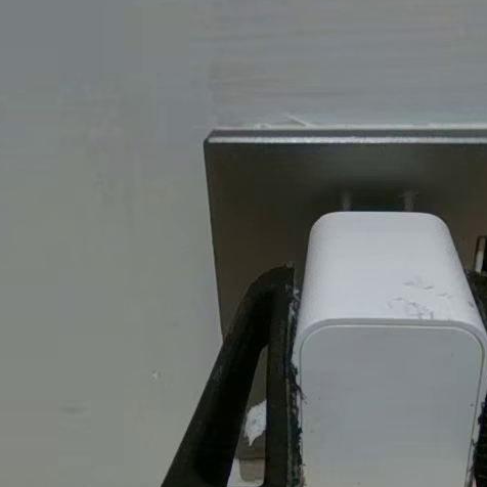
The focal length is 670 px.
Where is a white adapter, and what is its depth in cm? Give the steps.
Location: (390, 347)
Endpoints: (300, 402), (482, 402)
Apparent size = 482 - 300 = 182 px
Real size ≈ 2.8 cm
Distance from the camera = focal length × real size / apparent size = 670 × 2.8 / 182 = 10.3 cm
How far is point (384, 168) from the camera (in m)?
0.14
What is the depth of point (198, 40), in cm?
14.3
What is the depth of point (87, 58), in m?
0.14
